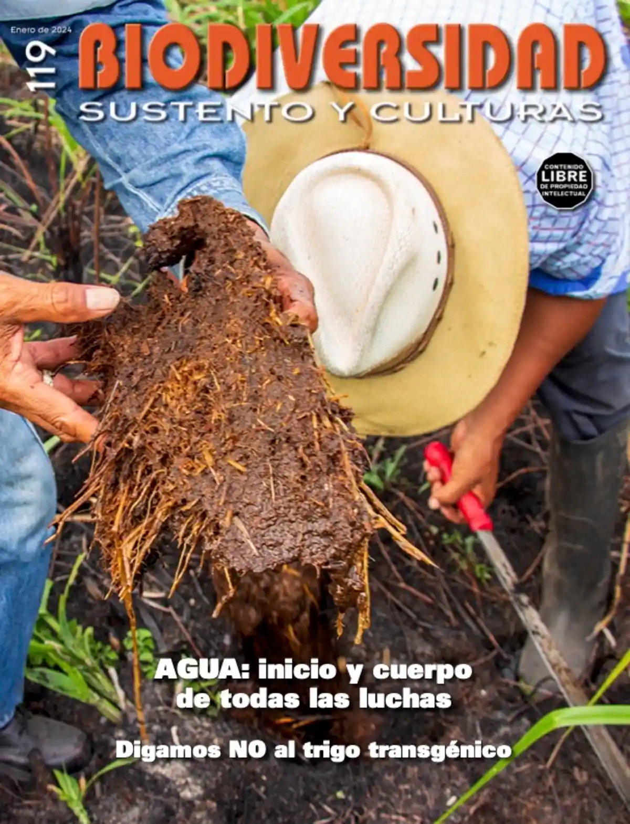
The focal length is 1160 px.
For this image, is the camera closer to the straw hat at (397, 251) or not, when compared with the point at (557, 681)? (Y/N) Y
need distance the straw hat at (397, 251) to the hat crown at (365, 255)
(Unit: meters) 0.035 m
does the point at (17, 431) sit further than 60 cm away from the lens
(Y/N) Y
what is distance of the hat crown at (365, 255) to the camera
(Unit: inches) 40.2 in
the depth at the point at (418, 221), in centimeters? 101.5 cm
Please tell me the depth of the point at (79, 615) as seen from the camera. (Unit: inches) 52.5 in
